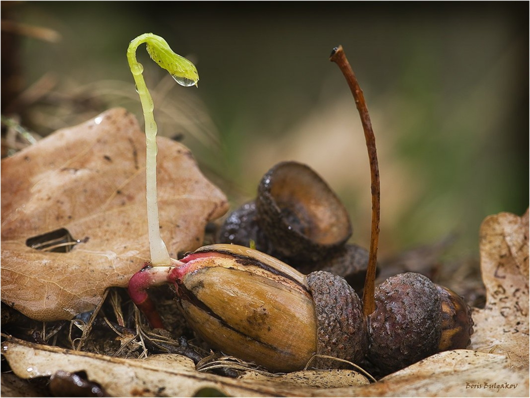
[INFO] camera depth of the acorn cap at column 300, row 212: 12.3cm
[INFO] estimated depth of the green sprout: 9.6cm
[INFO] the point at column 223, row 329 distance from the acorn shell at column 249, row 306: 0.5cm
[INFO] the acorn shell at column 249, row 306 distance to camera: 9.4cm
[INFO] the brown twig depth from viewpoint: 9.6cm
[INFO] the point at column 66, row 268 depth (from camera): 10.3cm
